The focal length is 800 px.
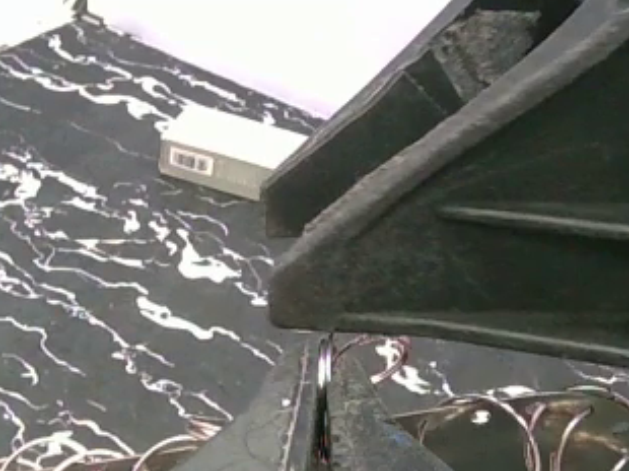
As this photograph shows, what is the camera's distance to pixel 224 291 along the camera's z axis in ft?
1.66

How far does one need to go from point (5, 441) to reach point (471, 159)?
0.33 m

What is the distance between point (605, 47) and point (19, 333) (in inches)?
15.61

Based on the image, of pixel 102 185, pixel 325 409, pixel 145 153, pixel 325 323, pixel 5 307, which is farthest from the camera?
pixel 145 153

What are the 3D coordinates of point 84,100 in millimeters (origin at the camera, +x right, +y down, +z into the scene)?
(-187, -109, 658)

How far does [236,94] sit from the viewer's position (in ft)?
2.34

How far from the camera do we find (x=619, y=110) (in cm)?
13.3

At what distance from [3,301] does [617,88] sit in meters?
0.41

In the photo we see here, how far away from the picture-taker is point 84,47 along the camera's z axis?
730 millimetres

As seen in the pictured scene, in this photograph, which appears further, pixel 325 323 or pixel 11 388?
pixel 11 388

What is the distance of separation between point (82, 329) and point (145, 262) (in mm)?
71

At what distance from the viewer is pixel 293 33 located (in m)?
0.73

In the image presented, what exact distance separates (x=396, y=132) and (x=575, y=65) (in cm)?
6.5

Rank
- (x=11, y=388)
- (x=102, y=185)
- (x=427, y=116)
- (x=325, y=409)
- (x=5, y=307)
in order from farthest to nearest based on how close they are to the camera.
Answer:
1. (x=102, y=185)
2. (x=5, y=307)
3. (x=11, y=388)
4. (x=427, y=116)
5. (x=325, y=409)

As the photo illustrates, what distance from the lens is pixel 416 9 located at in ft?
2.19

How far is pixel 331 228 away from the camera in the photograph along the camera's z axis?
0.453ft

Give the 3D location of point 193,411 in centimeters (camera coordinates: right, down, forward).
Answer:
(-6.5, 9.5, 42.6)

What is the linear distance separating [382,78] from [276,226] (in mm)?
42

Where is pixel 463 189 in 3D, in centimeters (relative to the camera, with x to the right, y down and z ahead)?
(2.6, -0.8, 13.6)

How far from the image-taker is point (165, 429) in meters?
0.41

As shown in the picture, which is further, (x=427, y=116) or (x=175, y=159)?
(x=175, y=159)

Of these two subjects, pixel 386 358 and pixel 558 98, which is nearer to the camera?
pixel 558 98

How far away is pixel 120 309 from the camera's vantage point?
1.567ft
